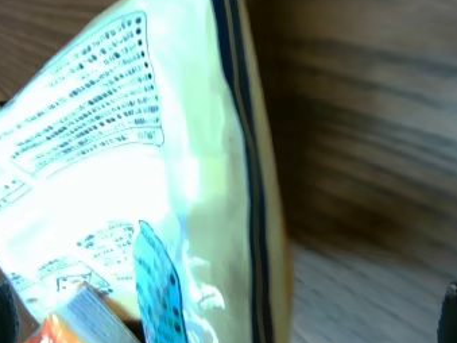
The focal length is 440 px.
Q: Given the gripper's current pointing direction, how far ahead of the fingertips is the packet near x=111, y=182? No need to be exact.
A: about 6 centimetres
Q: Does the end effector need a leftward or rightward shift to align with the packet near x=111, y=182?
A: left
